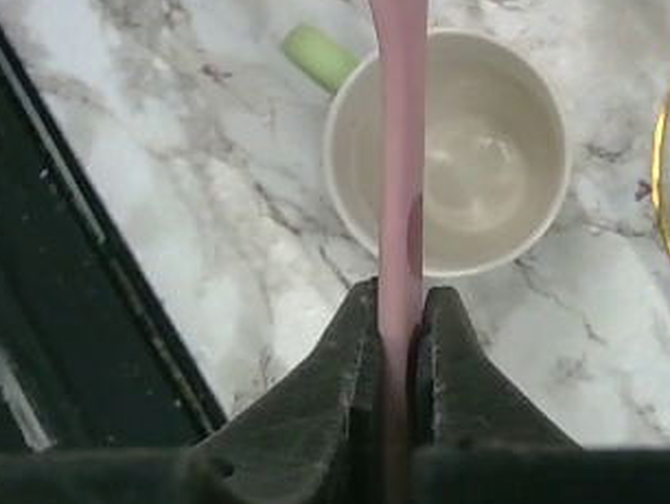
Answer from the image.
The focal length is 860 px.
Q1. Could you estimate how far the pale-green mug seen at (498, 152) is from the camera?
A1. roughly 362 mm

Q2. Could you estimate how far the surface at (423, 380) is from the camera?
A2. roughly 100 mm

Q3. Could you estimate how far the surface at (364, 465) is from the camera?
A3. roughly 75 mm

